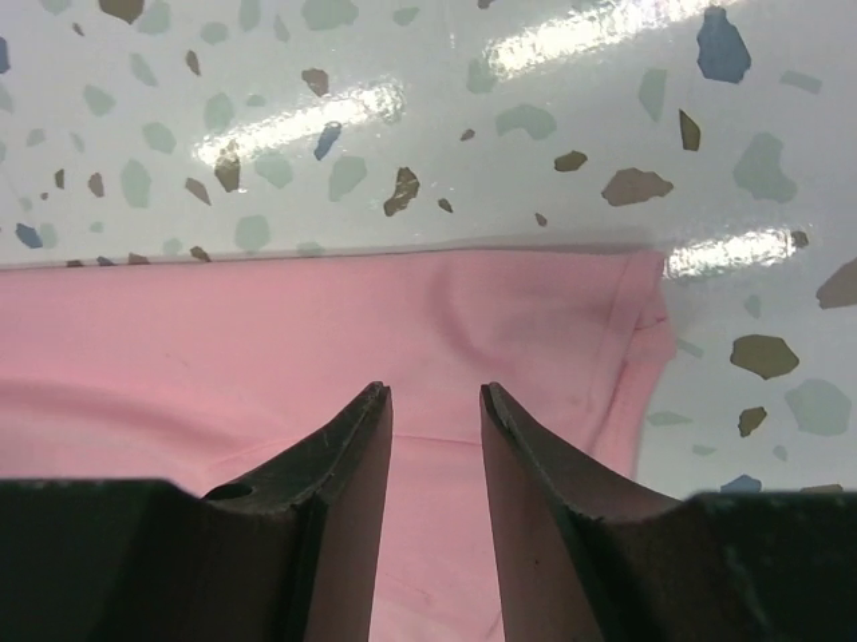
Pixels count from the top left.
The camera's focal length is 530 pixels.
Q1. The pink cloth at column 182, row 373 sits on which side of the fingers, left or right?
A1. left

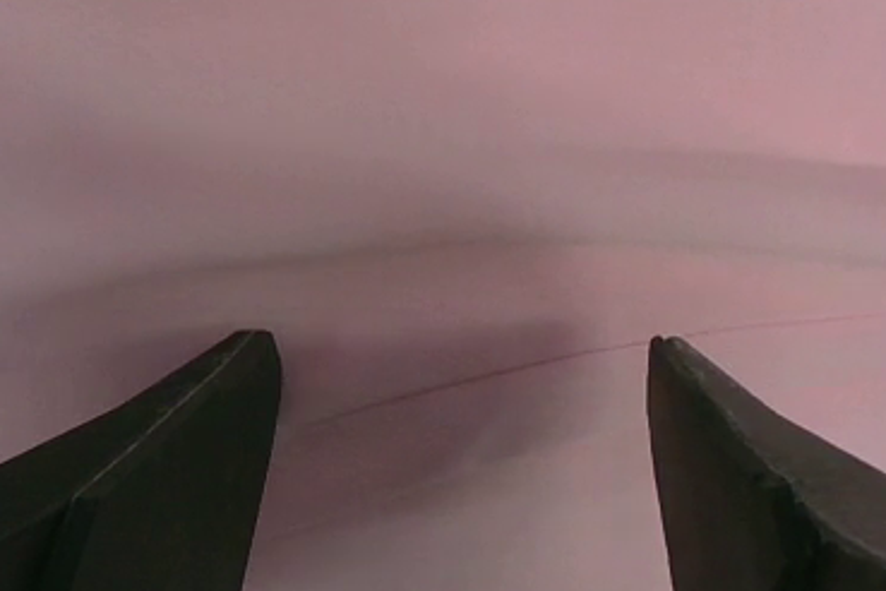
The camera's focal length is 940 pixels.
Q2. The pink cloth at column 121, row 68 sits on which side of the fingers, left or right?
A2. left

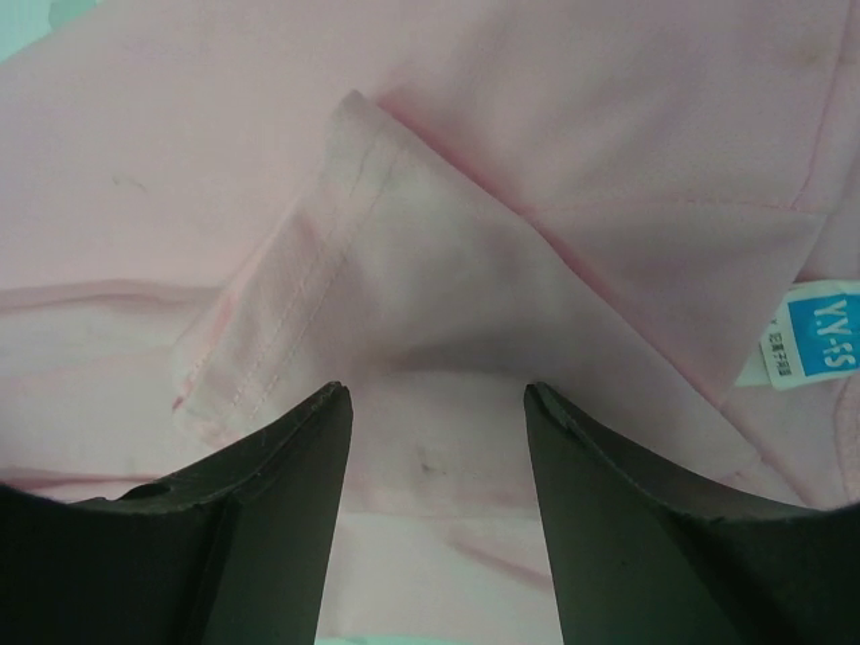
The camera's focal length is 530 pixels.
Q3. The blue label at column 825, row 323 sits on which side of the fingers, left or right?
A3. right

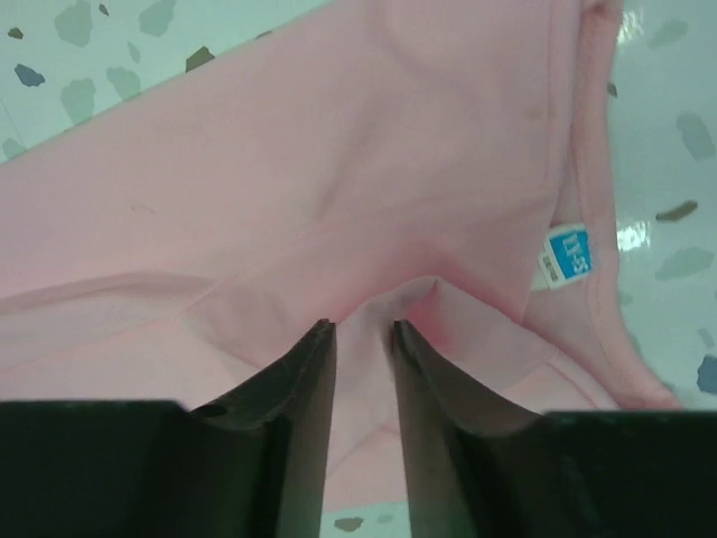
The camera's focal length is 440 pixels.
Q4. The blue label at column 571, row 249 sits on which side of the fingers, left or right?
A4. right

